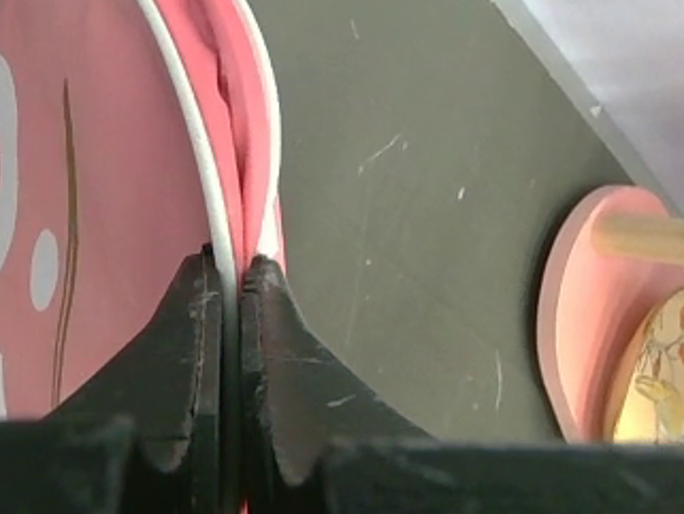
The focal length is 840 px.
Nearer to camera: point 623,316, or point 77,54?
A. point 623,316
B. point 77,54
=> B
Please tell me whether point 77,282 or point 476,143 is farther from the camera.
A. point 77,282
B. point 476,143
=> B
Are the camera and point 199,340 separated by more than 9 in?
A. Yes
B. No
=> B
